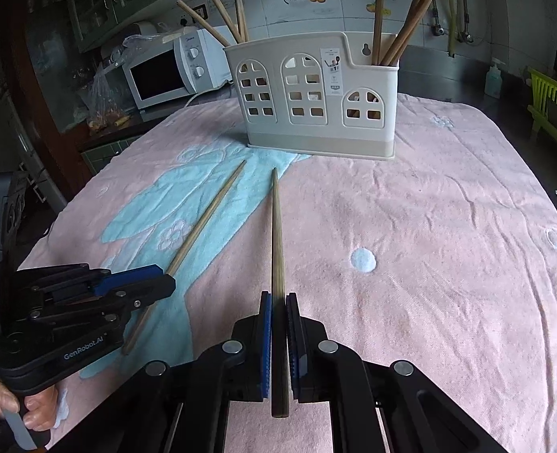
Prompt: distance camera the holder at pixel x=311, y=98
A rough figure will do. Use a full sentence.
Response: Looking through the camera, the holder at pixel x=311, y=98 is about 24 cm away.

Prompt: what depth is the towel at pixel x=436, y=245 at
A rough figure will do. Use a full sentence.
Response: The towel at pixel x=436, y=245 sits 16 cm from the camera.

Prompt: How far away from the viewer does pixel x=334, y=57 sit? A rough figure will do. Use a full sentence.
Response: The range from the camera to pixel x=334, y=57 is 19 cm.

Prompt: i need the depth for pixel x=377, y=131
A rough figure will do. Use a full sentence.
Response: The z-distance from the camera to pixel x=377, y=131 is 24 cm.

